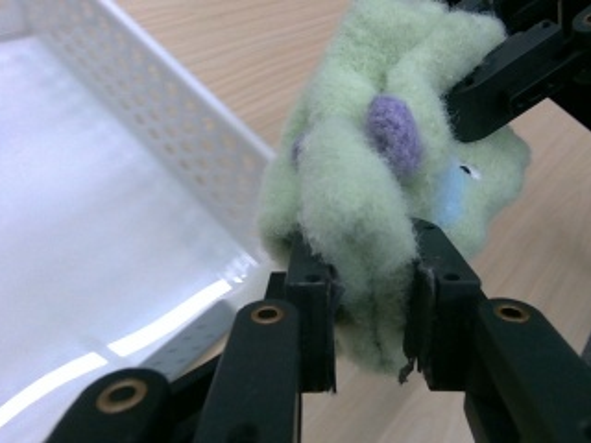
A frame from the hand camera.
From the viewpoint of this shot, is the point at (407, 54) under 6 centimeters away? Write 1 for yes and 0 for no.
0

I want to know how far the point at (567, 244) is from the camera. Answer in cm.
33 centimeters

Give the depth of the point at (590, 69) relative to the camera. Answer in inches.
4 inches

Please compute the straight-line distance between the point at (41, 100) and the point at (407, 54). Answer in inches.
11 inches

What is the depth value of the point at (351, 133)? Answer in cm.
9 centimeters

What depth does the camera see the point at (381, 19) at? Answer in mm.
113 millimeters

